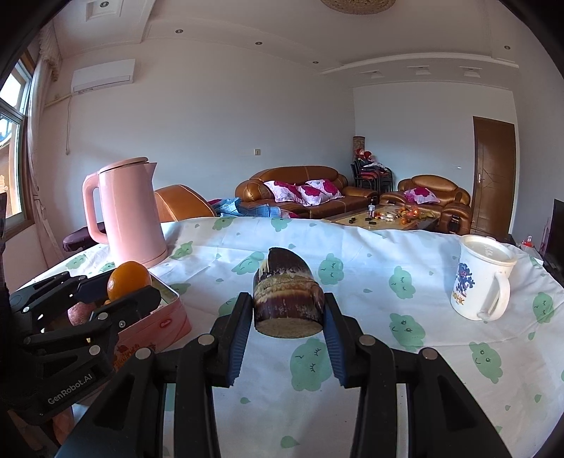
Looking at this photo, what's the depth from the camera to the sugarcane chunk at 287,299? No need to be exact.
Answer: around 10 centimetres
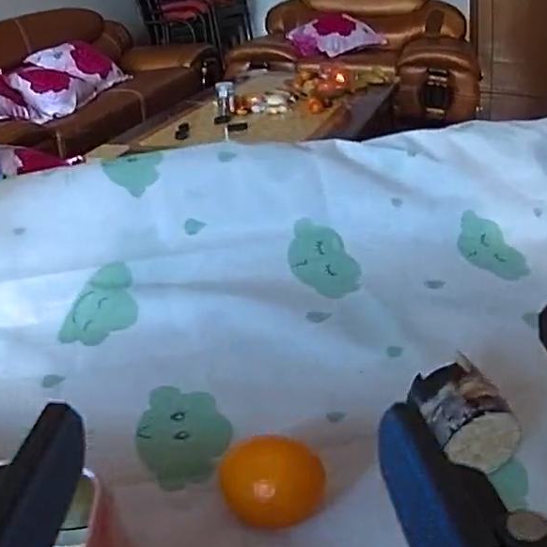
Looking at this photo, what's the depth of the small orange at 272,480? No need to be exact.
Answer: around 20 centimetres
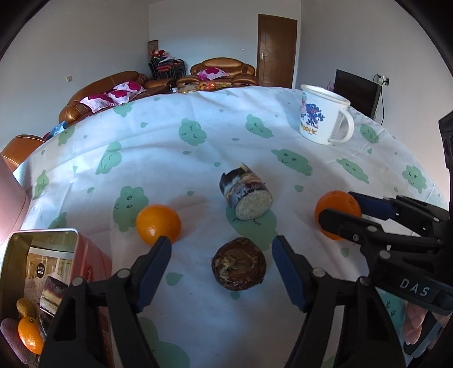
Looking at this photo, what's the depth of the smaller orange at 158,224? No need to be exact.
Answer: around 13 centimetres
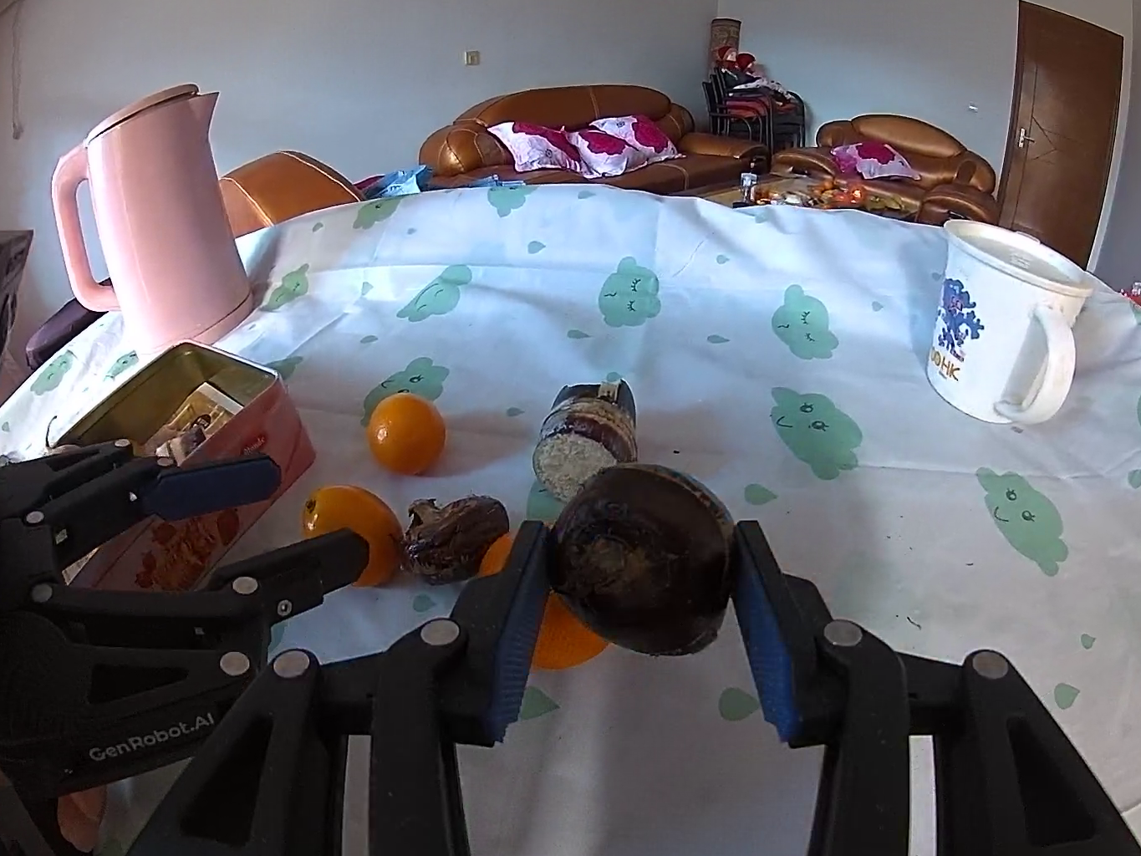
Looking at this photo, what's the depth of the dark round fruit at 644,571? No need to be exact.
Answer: around 10 centimetres
